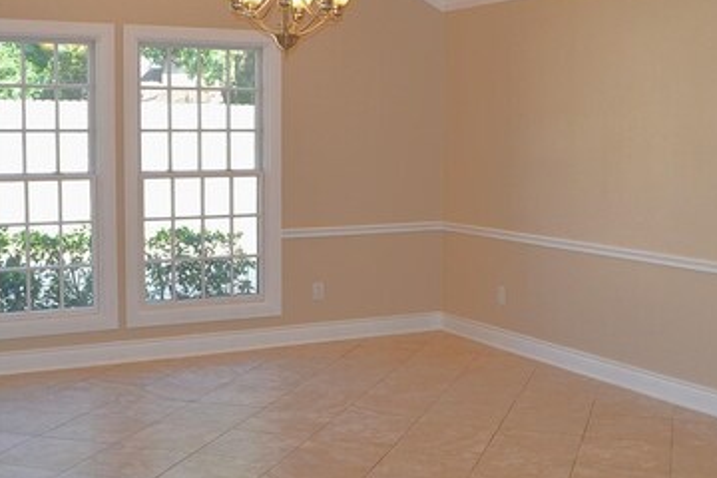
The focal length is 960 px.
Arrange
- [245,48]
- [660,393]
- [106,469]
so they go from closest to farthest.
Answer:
1. [106,469]
2. [660,393]
3. [245,48]

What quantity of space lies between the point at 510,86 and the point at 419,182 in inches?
43.4

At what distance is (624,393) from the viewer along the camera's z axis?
5.63 metres

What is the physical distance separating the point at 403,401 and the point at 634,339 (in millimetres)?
1430

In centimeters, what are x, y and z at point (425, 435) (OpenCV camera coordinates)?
(34, 99, 491)

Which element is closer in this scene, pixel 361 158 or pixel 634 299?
pixel 634 299

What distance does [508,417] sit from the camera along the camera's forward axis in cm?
520

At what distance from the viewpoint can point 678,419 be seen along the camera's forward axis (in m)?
5.14

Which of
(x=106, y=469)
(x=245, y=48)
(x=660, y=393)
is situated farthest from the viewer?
(x=245, y=48)

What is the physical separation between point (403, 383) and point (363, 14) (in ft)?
8.86

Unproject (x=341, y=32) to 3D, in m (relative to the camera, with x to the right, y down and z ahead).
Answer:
(-0.12, -1.48, 6.80)

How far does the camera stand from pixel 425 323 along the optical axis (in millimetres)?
7353

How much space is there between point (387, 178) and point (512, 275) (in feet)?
3.95

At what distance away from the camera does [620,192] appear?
18.7 feet

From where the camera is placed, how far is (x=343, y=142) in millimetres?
6921

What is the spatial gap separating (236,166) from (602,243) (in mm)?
2539

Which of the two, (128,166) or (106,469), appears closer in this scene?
(106,469)

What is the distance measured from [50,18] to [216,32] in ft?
3.47

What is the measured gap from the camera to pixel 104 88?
6095mm

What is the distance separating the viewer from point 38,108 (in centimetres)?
603

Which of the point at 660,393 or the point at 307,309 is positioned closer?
the point at 660,393

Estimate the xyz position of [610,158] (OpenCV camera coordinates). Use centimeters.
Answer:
(152, -49, 574)

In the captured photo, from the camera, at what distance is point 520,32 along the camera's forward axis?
6396mm
